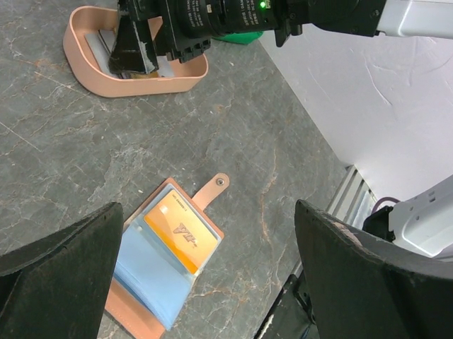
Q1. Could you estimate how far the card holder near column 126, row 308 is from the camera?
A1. about 28.4 centimeters

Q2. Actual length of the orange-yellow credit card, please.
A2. about 8.6 centimeters

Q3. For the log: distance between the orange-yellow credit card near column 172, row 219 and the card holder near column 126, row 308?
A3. about 10.2 centimeters

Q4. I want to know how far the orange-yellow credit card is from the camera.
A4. about 34.4 centimeters

